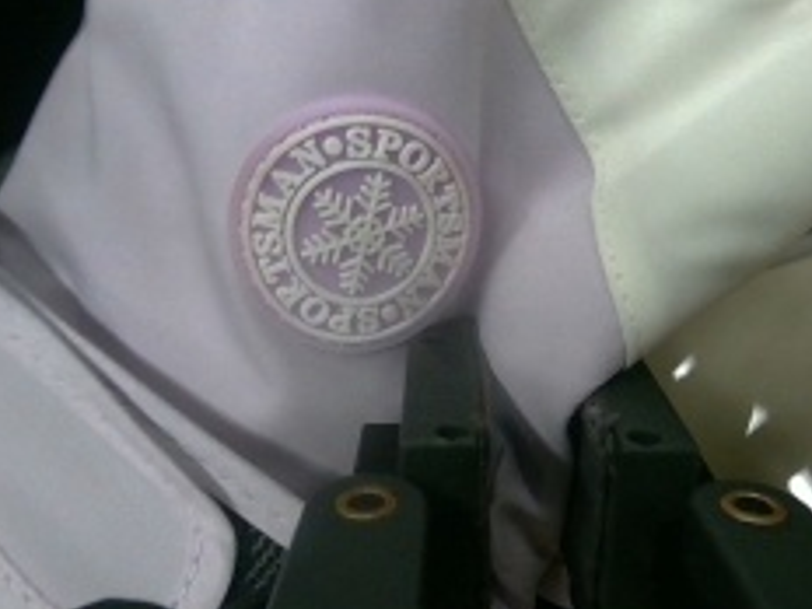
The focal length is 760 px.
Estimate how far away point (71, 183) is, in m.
0.092
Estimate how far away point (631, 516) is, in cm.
7.7
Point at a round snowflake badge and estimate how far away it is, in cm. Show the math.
Pixel: (355, 229)
Opposite edges: (239, 229), (474, 229)
Apparent span = 474 - 239 = 235 px
Real span ≈ 2.7 cm
Depth = focal length * real span / apparent span = 760 * 2.7 / 235 = 8.7 cm
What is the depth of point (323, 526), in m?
0.067
